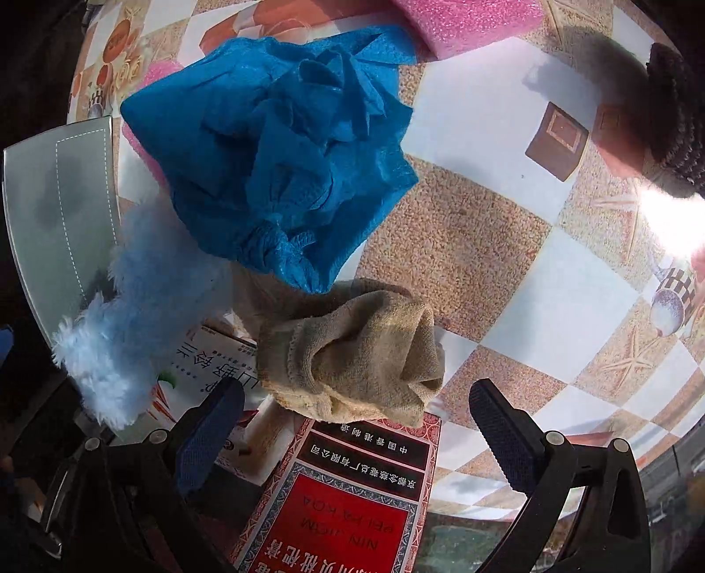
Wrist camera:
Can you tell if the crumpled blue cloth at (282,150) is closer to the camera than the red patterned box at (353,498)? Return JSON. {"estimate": true}
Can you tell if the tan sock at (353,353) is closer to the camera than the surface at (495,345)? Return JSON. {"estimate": true}
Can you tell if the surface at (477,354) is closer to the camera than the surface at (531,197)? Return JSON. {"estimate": false}
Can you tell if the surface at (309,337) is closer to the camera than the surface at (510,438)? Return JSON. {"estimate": false}
